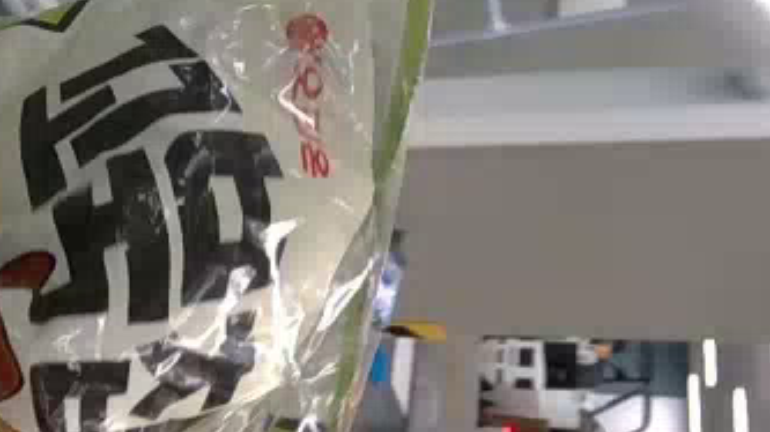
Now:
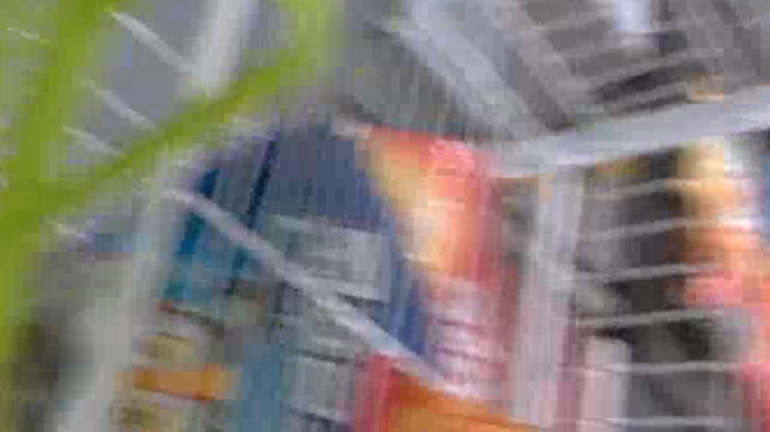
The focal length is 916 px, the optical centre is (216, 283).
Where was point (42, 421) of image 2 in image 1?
out of view
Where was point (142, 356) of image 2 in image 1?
out of view
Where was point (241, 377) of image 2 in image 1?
out of view
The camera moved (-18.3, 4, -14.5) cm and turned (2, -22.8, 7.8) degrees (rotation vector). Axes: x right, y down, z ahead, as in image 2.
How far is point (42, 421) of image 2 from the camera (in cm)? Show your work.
Match in image 1: out of view, so can't triangulate
Depth by eye ≈ 48.5 cm
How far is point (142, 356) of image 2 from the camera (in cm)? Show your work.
Match in image 1: out of view, so can't triangulate
Depth by eye ≈ 46.9 cm
